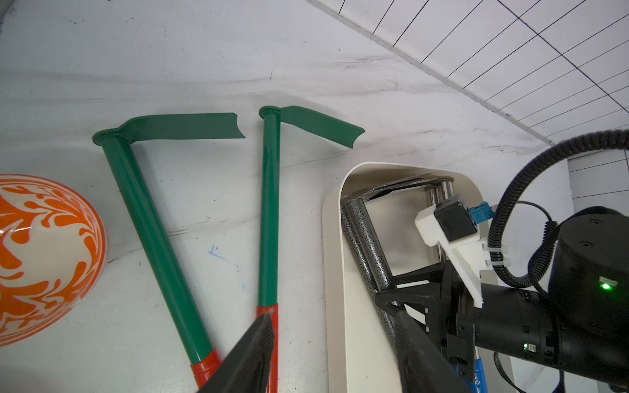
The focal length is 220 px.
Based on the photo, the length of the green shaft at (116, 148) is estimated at 22.2 cm.
